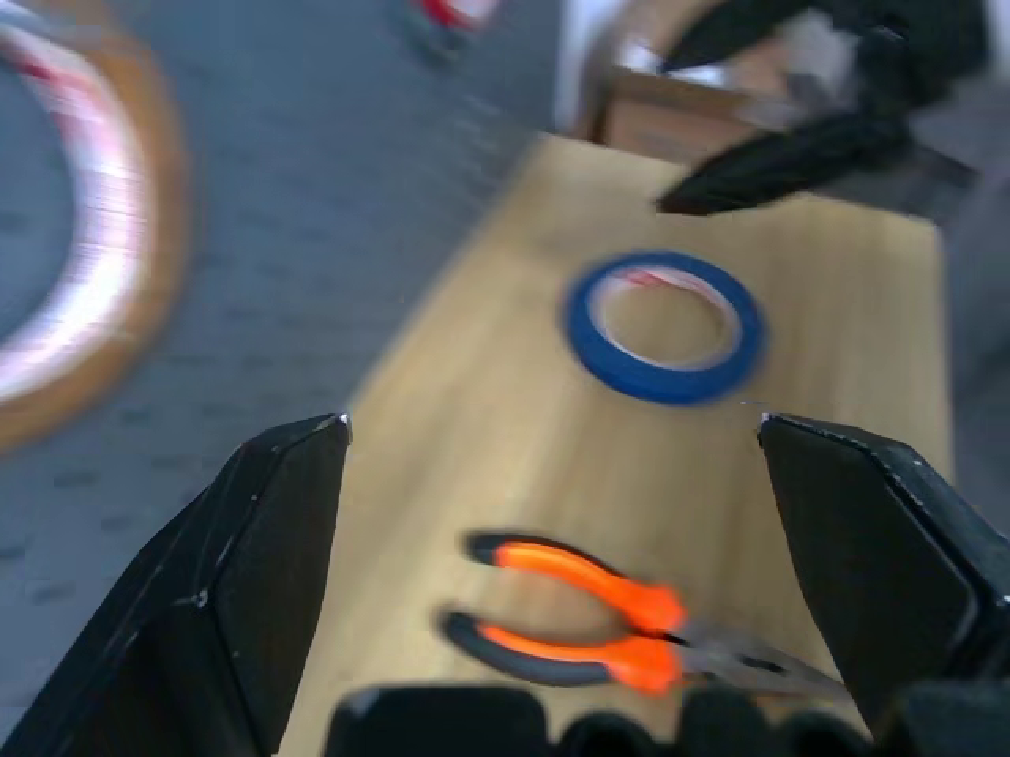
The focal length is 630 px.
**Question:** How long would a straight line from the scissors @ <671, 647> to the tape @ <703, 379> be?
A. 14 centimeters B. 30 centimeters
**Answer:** A

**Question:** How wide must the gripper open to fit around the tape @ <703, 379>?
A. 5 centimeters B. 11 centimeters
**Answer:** B

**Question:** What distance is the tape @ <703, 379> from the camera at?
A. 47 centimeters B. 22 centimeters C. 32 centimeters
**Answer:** C

